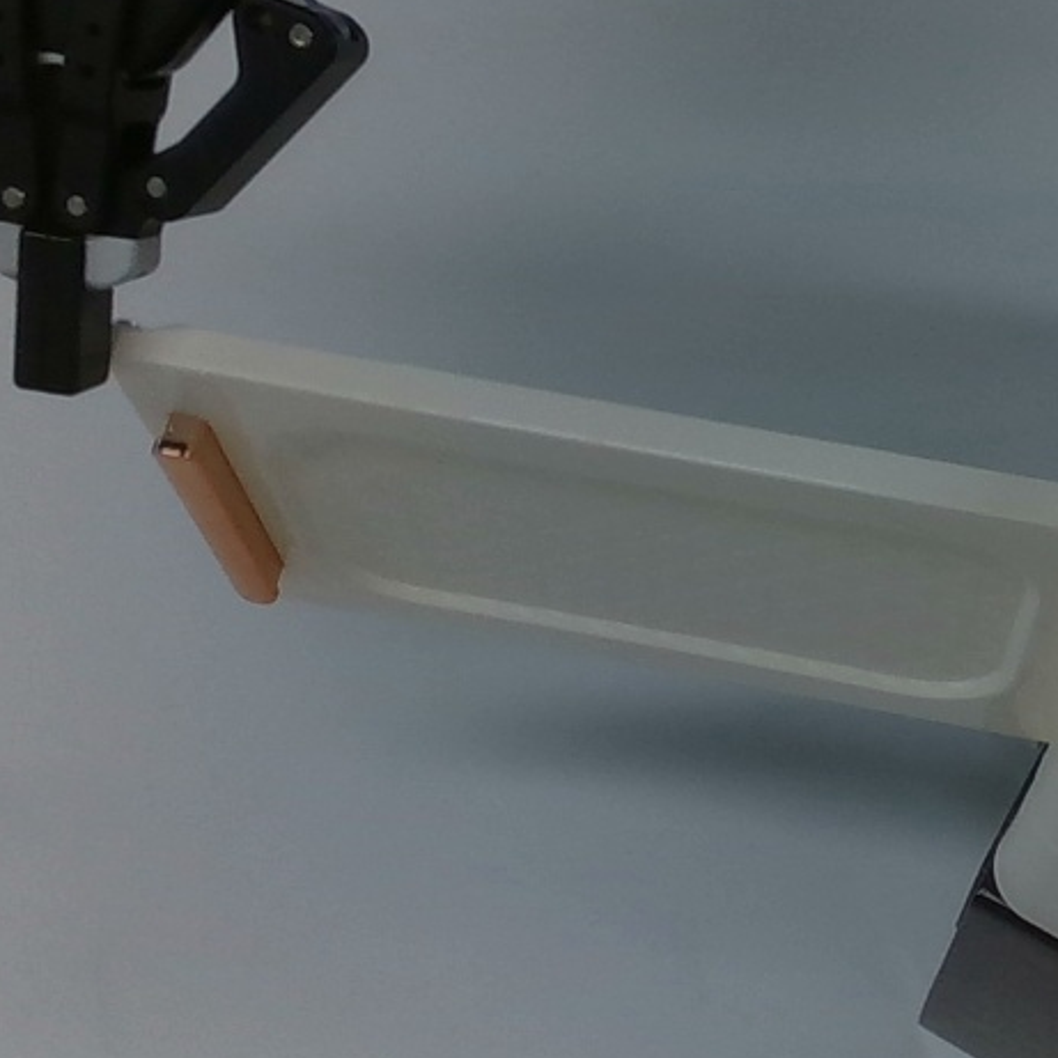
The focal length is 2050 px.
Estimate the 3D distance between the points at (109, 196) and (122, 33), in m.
0.037
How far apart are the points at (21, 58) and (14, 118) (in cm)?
1.4
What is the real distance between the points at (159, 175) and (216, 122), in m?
0.018
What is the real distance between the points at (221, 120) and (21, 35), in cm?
4.6
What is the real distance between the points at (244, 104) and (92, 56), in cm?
3.3
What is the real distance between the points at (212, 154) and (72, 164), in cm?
3.2
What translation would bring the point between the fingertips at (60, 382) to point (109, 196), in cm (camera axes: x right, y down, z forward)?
1.9, -4.0, -2.2
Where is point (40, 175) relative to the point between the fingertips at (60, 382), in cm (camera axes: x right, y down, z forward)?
0.3, -4.5, -2.1
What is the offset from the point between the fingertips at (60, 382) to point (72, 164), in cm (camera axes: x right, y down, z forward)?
1.1, -4.7, -2.3
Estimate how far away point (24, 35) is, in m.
0.444
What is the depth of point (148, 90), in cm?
47.1
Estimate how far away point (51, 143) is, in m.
0.473
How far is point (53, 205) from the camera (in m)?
0.464
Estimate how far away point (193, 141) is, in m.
0.450
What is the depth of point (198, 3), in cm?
44.7
